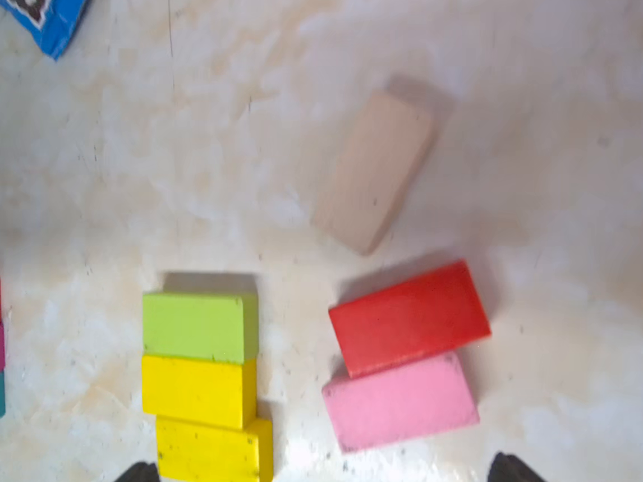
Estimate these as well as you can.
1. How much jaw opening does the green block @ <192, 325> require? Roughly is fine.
about 3 centimetres
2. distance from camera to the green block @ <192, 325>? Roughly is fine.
about 19 centimetres
